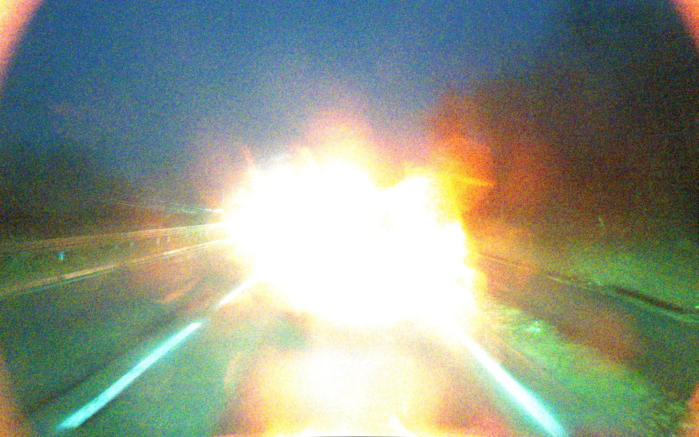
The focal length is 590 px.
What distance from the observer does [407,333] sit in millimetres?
7433

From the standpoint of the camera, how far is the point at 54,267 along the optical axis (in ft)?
41.5

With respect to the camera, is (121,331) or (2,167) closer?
(121,331)

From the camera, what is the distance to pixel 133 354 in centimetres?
630

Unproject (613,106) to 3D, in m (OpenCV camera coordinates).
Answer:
(7.66, -3.08, 17.43)

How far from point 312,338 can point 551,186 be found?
2074 centimetres

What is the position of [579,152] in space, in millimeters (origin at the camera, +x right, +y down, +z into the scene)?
(8517, -2265, 22327)

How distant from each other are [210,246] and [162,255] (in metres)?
5.94

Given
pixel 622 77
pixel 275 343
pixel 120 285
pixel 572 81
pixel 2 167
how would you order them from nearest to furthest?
1. pixel 275 343
2. pixel 120 285
3. pixel 622 77
4. pixel 572 81
5. pixel 2 167

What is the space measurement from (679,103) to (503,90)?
709 inches

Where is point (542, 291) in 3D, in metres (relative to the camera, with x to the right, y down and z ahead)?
(3.58, 1.39, 11.20)

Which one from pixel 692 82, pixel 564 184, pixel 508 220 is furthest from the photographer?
pixel 508 220

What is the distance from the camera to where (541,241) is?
72.7 ft

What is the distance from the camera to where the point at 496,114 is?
29925 mm

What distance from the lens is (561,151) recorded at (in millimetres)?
23399

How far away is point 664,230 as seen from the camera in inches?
592

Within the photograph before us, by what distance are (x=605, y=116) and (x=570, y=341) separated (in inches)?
571

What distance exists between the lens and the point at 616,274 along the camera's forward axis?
1422 centimetres

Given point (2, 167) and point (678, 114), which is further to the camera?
point (2, 167)

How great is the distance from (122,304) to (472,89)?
25.0m

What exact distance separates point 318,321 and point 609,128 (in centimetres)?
1531

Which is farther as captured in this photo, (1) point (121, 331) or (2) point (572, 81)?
(2) point (572, 81)

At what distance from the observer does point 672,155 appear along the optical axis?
1378cm
